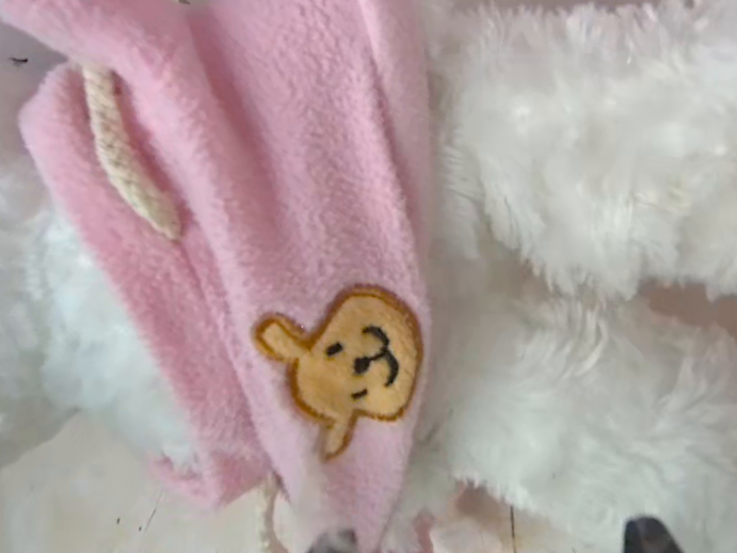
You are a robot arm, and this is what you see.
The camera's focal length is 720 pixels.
<question>Which is farther out, point (450, 393) or the legs at (687, 130)? Return JSON.</question>
<answer>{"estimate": "point (450, 393)"}</answer>
<question>Determine whether the pink hoodie at (287, 162) is located at a distance greater than 11 in from the camera. Return JSON.</question>
<answer>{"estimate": false}</answer>
<question>Let me know the depth of point (161, 269). Give it in inches. Roughly is fine. Return JSON.</question>
<answer>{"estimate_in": 6}</answer>
<question>Compare the depth of point (409, 33) and point (219, 443); which is closer to the camera? Return JSON.</question>
<answer>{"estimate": "point (409, 33)"}</answer>
<question>Does point (395, 183) sit beyond the 3 in mark from the camera? Return JSON.</question>
<answer>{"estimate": true}</answer>
<question>What's the z-distance of point (99, 279) from the camera in inches? Roughly is fine. Return JSON.</question>
<answer>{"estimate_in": 6}</answer>
